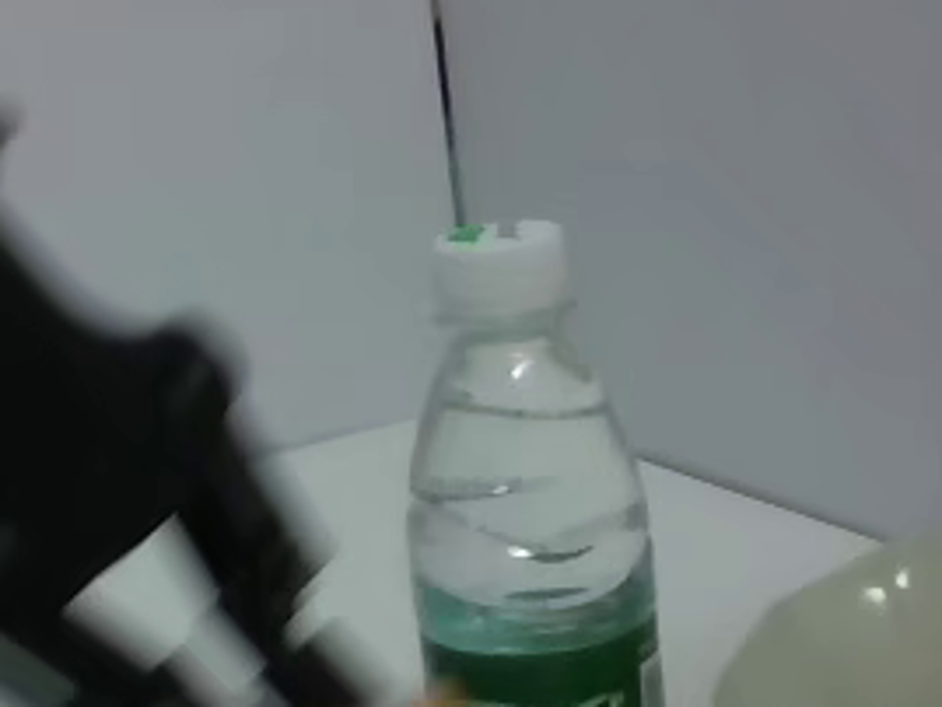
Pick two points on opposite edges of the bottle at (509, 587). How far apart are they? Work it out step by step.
Real size ~ 5.8 cm
Endpoints: (416, 595), (653, 575)
Apparent size = sqrt((653 - 416)**2 + (595 - 575)**2) = 238 px
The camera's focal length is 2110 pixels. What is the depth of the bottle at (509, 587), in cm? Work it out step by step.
Distance from the camera = focal length * real size / apparent size = 2110 * 5.8 / 238 = 51.4 cm
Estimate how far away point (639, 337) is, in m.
0.891
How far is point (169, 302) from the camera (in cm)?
95.7
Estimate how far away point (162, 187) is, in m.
0.941
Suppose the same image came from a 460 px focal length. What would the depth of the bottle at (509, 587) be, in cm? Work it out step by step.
Distance from the camera = focal length * real size / apparent size = 460 * 5.8 / 238 = 11.2 cm
